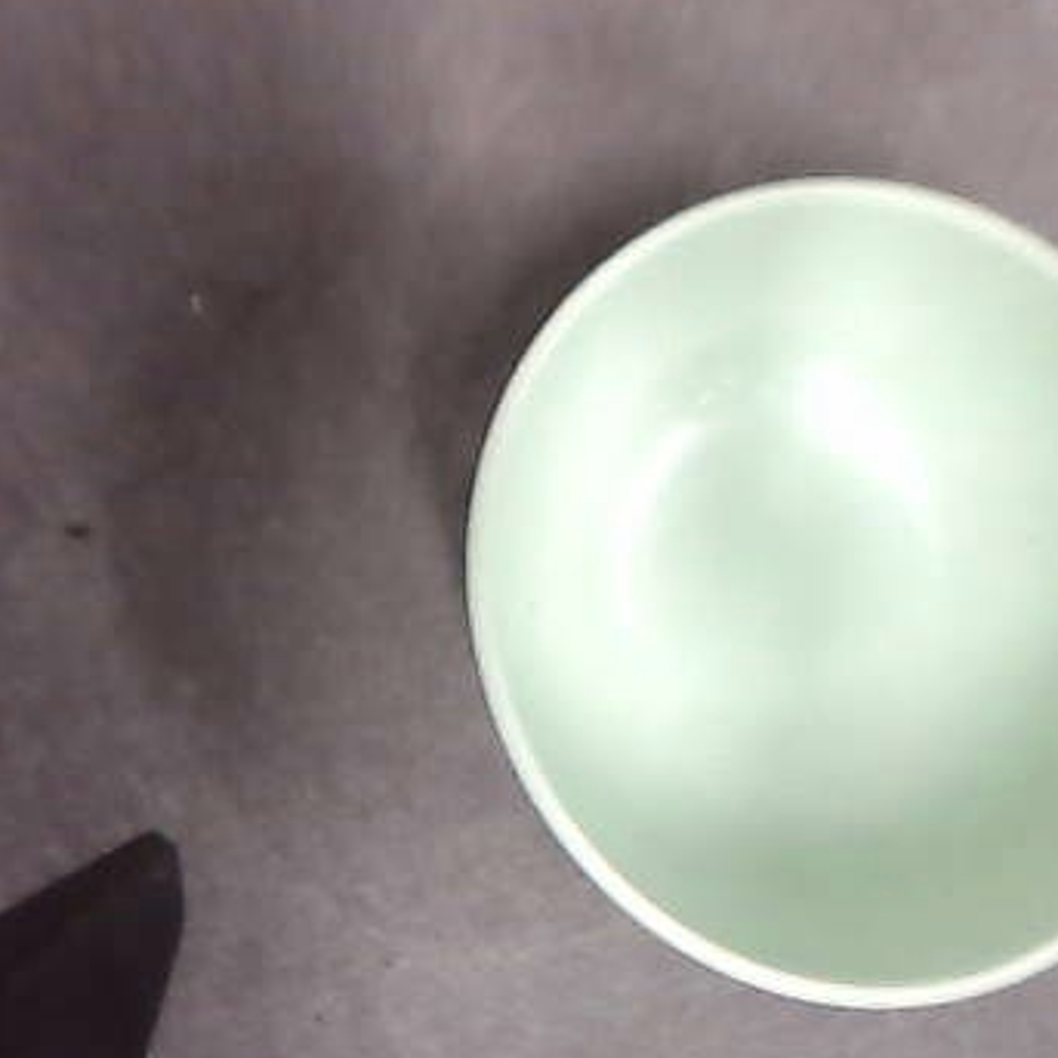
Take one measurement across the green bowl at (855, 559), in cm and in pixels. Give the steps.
Real size ≈ 13.7 cm
Edge pixels: (855, 180), (855, 1004)
Apparent size = 1004 − 180 = 824 px
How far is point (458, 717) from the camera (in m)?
0.264
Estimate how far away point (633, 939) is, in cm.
26.6
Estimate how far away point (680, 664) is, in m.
0.276
